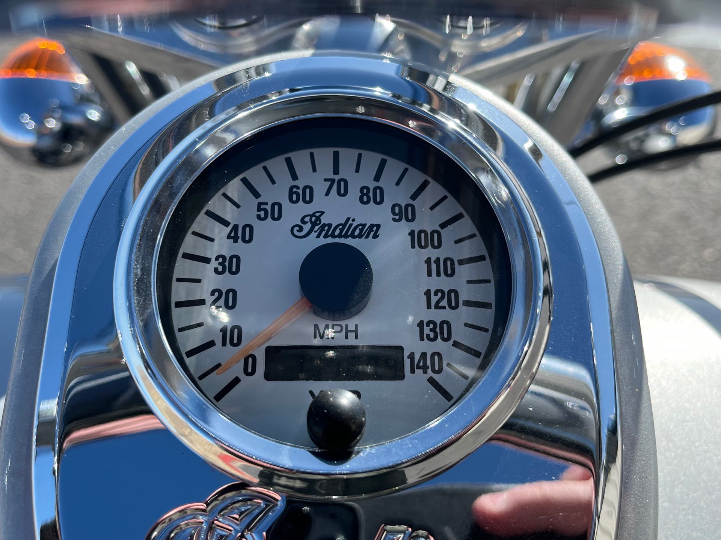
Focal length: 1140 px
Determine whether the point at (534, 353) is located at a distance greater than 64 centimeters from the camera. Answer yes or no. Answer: No
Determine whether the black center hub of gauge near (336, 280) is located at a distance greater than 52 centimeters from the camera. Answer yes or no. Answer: No
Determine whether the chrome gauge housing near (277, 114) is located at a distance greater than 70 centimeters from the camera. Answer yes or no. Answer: No
